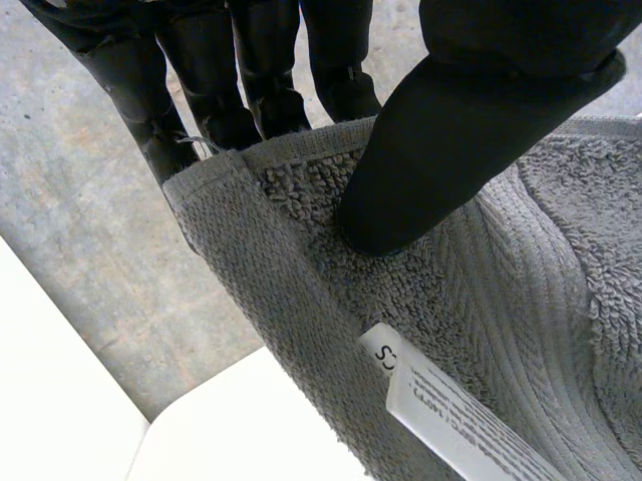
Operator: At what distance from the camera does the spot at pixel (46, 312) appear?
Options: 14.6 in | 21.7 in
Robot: 21.7 in
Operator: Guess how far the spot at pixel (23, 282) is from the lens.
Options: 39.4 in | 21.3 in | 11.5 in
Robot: 21.3 in
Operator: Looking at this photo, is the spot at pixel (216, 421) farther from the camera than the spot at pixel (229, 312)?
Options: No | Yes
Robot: No
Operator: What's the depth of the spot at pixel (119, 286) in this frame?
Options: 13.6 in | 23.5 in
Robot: 23.5 in
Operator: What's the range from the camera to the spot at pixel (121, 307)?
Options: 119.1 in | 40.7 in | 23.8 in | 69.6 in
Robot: 23.8 in
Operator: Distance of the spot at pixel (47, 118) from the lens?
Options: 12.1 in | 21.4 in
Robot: 21.4 in
